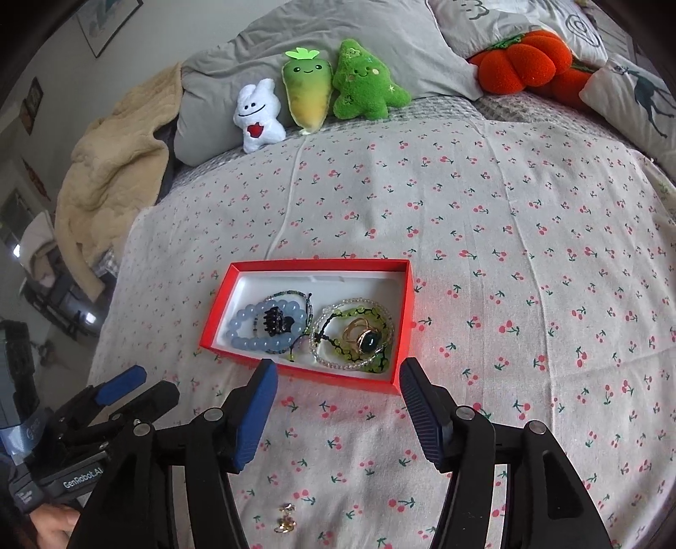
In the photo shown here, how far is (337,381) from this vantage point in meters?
0.18

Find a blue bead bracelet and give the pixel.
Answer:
[245,338]

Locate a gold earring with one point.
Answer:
(284, 520)

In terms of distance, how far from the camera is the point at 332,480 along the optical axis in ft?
0.55

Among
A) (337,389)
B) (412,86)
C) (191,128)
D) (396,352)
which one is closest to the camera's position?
(396,352)

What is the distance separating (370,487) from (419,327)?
140 millimetres

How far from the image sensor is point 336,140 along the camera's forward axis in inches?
14.25

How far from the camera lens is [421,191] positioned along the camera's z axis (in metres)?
0.29

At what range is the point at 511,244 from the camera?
0.23m

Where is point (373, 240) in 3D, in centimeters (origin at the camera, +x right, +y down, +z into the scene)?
(3.7, -6.2, 27.6)

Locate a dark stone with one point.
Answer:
(366, 341)

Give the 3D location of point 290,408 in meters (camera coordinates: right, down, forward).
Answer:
(-0.043, 0.097, 0.212)

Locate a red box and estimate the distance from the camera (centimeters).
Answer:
(220,315), 23.8 centimeters

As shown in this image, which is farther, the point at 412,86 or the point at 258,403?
the point at 412,86

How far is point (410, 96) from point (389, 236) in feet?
1.33

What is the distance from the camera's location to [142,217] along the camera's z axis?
0.57m

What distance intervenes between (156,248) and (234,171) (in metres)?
0.26

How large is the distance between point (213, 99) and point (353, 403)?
786mm

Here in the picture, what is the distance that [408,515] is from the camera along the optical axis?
0.13 metres

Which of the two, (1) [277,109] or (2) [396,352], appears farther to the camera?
(1) [277,109]

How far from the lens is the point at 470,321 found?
0.20 m
